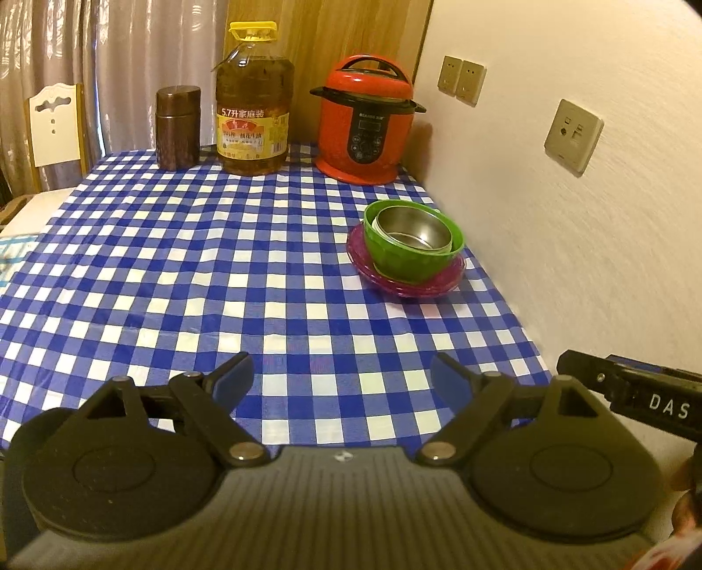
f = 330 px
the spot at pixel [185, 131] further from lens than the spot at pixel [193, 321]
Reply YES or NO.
YES.
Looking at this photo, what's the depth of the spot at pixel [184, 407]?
Around 3.0 inches.
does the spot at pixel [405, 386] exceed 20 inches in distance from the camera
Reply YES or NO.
NO.
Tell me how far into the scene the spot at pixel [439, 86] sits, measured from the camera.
Around 25.9 inches.
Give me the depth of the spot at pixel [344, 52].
Around 27.4 inches.
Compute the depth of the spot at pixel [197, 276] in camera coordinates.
Around 17.5 inches.
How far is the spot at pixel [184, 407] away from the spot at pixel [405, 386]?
Around 12.8 inches.
